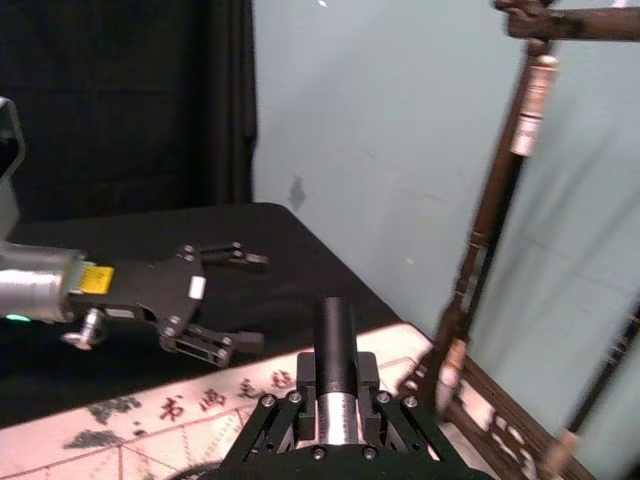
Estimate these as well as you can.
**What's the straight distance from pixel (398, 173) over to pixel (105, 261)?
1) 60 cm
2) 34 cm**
2)

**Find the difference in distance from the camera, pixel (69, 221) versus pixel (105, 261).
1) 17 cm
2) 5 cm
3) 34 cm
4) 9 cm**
3)

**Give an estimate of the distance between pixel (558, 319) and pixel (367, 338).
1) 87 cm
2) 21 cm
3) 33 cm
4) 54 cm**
2)

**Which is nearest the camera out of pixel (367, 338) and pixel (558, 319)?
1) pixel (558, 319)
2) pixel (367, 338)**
1)

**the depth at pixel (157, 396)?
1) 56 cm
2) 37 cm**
2)

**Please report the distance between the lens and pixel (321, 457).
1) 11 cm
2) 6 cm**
1)

